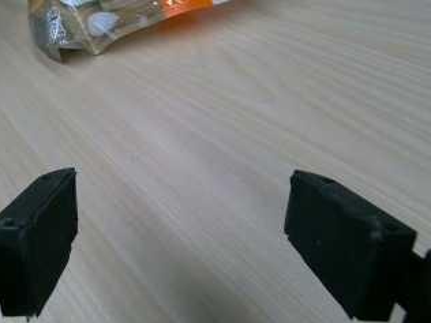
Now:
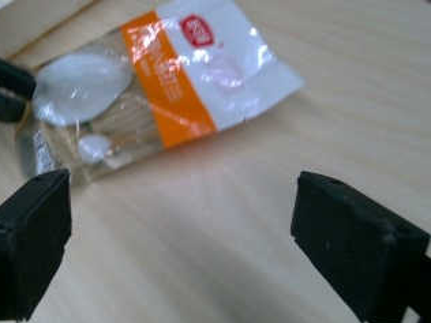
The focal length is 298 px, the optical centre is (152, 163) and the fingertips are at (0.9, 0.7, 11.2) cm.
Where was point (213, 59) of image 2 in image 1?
out of view
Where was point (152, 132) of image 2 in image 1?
[153, 9]
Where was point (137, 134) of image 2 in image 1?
[140, 10]
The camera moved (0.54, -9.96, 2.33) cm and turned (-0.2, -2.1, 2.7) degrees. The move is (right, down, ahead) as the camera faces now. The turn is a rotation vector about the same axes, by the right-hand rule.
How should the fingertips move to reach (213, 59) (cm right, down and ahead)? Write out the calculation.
Same point in image 1: out of view, so can't triangulate
Estimated depth ≈ 23.2 cm
Right of the camera = (x - centre x) × depth / focal length = (213 - 152) × 23.2 / 298 = 4.7 cm
Down from the camera = (y - centre y) × depth / focal length = (59 - 163) × 23.2 / 298 = -8.1 cm
Offset = (right, down, depth) - fingertips = (4.7, -8.1, 23.2) - (0.9, 0.7, 11.2) = (3.8, -8.8, 12.0) cm
Between the fingers? no
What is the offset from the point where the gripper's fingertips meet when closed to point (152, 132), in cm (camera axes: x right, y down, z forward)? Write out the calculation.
Same point in image 1: (153, 9)
Lens distortion: small
Without the rotation = (153, 9) rotated by (0.2, 2.1, -2.7) degrees = (157, 7)
Parallax in y = 7 - 132 = -125 px
Pixels from centre = 7 - 163 = -156 px
Depth = (focal length × move down - pixels from centre × move ahead) / parallax = (298 × (-9.96) - (-156) × 2.33) / (-125) = (-2968.08 - (-363.48)) / (-125) = -2604.6 / (-125) = 20.8 cm
Right of the camera = (x - centre x) × depth / focal length = (152 - 152) × 20.8 / 298 = 0.0 cm
Down from the camera = (y - centre y) × depth / focal length = (132 - 163) × 20.8 / 298 = -2.2 cm
Offset = (right, down, depth) - fingertips = (0.0, -2.2, 20.8) - (0.9, 0.7, 11.2) = (-0.9, -2.9, 9.6) cm
Between the fingers? no
